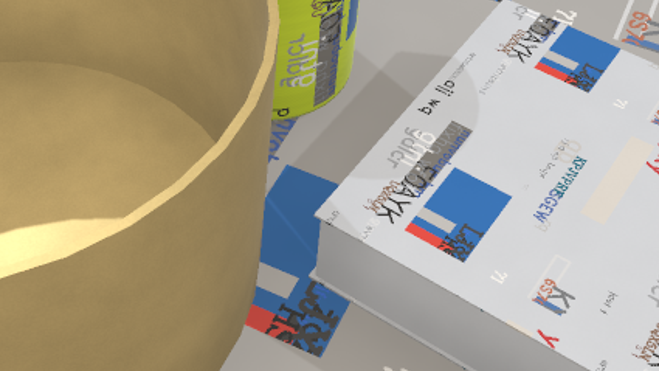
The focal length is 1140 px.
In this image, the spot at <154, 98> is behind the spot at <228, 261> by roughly 0.116 meters.
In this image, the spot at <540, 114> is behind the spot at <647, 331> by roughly 0.058 meters.
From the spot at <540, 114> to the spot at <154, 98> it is 0.152 meters.
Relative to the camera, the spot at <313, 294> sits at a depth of 0.409 meters.
